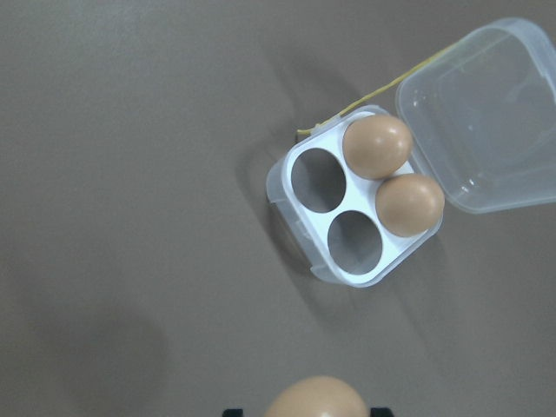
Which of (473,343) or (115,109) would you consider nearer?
(115,109)

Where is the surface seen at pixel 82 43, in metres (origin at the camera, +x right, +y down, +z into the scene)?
(-0.121, -0.103, 0.247)

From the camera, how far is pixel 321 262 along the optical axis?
261 millimetres

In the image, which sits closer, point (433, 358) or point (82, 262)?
point (82, 262)

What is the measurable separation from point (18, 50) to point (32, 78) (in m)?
0.018

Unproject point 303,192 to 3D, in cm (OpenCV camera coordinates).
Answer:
(1.8, -1.3, 28.4)

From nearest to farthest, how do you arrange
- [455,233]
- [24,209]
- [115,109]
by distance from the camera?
[24,209] < [115,109] < [455,233]

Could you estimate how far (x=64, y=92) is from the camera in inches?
9.41

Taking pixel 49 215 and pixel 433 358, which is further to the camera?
pixel 433 358

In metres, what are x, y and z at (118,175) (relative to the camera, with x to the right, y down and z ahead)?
(-0.096, -0.022, 0.243)

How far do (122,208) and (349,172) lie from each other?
0.146 meters

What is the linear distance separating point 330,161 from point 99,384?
0.648ft

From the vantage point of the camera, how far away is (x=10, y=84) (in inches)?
9.00

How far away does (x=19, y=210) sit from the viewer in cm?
22.0

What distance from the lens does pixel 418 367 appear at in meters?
0.302

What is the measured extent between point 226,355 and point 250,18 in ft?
0.772

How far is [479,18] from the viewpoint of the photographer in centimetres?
39.7

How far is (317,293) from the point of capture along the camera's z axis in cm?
28.1

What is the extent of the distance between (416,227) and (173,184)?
0.517ft

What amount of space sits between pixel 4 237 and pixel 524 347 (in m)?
0.395

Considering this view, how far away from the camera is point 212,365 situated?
0.805 ft

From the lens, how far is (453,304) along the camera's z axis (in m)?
0.325

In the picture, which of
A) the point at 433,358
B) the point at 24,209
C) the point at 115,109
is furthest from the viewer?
the point at 433,358
